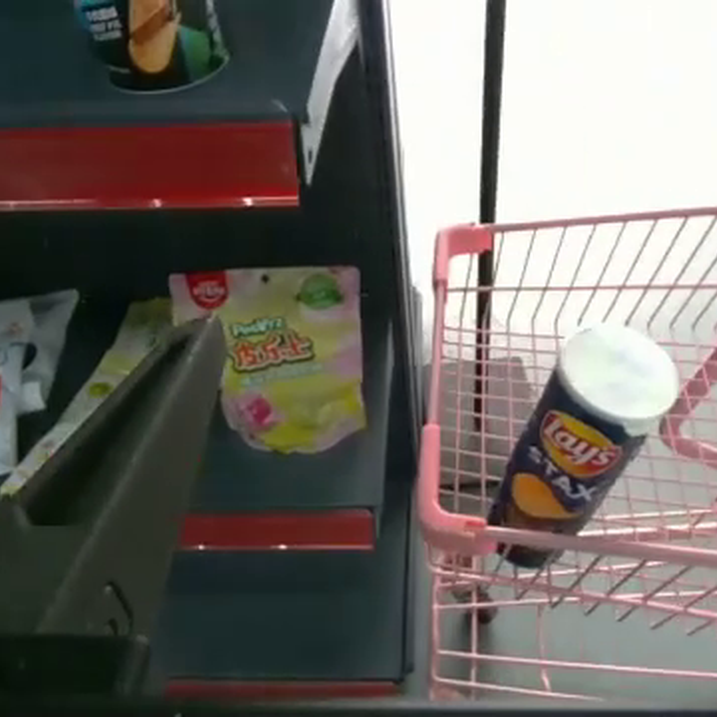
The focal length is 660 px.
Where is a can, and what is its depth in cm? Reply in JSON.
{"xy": [608, 397], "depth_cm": 35.2}
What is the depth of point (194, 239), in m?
0.757
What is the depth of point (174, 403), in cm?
9.6
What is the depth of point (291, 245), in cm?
76.3
